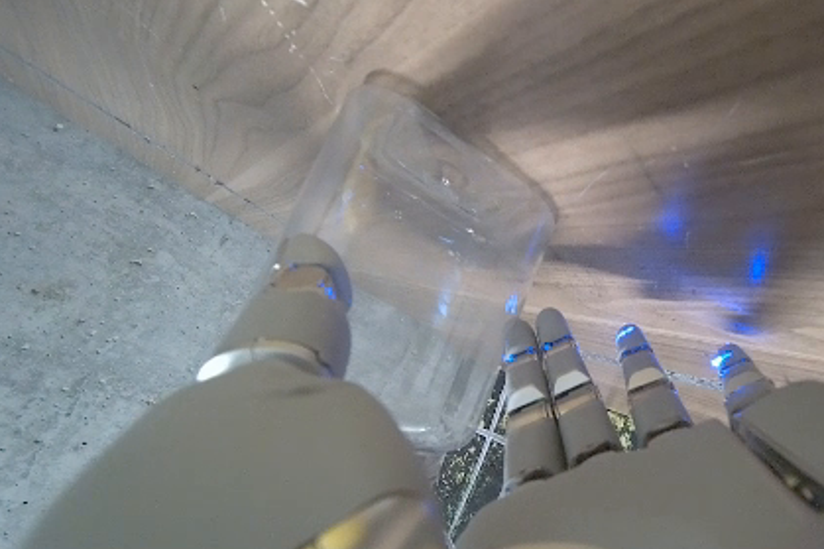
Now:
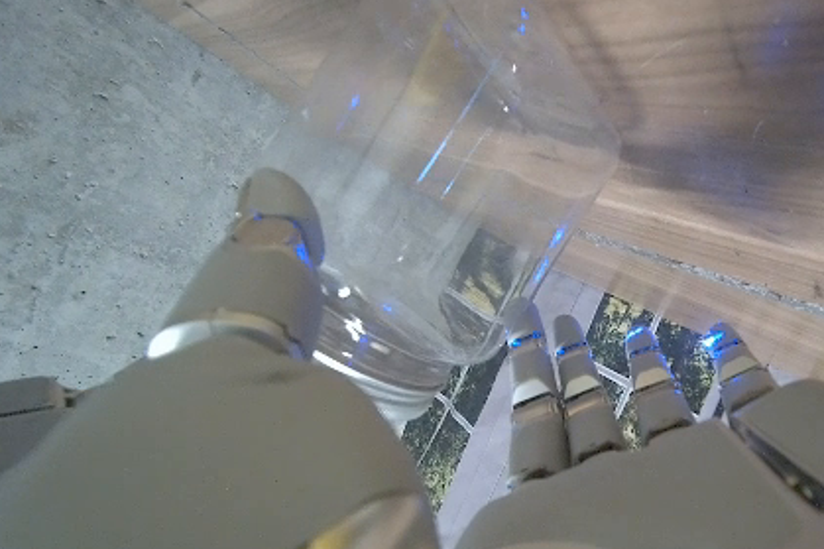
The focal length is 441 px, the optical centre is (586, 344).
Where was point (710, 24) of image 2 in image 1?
[623, 156]
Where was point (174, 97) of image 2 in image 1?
[201, 259]
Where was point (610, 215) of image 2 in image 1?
[587, 330]
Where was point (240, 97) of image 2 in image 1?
[261, 254]
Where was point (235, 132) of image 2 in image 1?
[252, 284]
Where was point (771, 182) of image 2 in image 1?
[714, 283]
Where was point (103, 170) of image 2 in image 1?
[126, 326]
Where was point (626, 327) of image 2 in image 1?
hidden
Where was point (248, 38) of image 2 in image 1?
[267, 205]
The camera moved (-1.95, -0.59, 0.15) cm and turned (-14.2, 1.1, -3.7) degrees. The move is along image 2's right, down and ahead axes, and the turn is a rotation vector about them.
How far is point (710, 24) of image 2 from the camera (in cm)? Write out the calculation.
In image 1: (623, 156)
Lens distortion: small, but non-square pixels can throw off triangulation
Depth by eye ≈ 11.6 cm
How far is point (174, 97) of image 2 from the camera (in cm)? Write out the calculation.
In image 1: (201, 259)
Lens distortion: small, but non-square pixels can throw off triangulation
Depth by eye ≈ 57.1 cm
